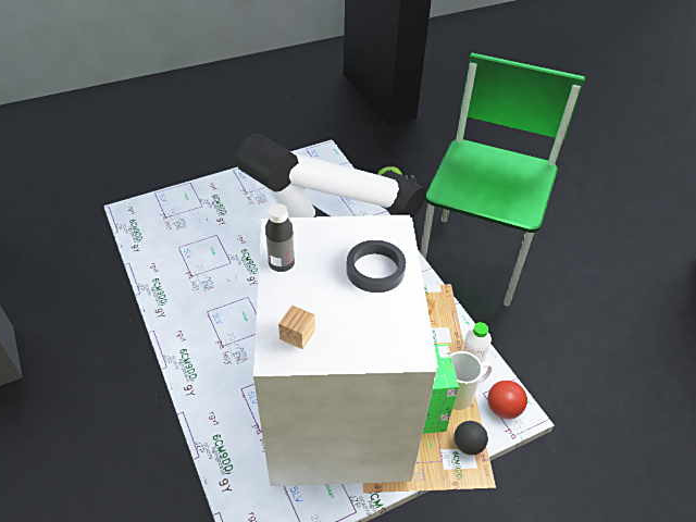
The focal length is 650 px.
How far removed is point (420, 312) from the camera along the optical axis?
1.05 m

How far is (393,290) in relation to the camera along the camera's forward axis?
1076 millimetres

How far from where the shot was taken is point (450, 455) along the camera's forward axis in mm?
1302

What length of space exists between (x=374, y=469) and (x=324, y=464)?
0.318ft

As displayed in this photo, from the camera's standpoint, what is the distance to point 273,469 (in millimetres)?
1192

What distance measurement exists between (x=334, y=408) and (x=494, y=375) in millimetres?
520

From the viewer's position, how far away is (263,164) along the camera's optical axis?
1191 millimetres

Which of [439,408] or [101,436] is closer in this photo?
[439,408]

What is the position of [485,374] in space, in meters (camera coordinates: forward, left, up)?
(1.379, -0.291, -0.240)

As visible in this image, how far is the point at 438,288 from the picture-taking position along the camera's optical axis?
1.59 m

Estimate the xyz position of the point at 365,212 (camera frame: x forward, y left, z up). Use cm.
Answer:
(177.0, -4.9, 13.2)

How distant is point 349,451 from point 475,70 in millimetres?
1748

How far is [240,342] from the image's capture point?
1473 millimetres

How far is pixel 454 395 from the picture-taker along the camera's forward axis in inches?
48.34

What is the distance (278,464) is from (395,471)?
22.1 cm

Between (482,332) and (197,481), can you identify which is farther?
(197,481)

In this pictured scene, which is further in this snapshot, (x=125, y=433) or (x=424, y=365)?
(x=125, y=433)

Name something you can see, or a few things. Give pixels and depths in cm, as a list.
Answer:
- mug [467, 373]: 138.6 cm
- cube [297, 326]: 97.1 cm
- ball [471, 437]: 126.0 cm
- bottle [280, 239]: 104.0 cm
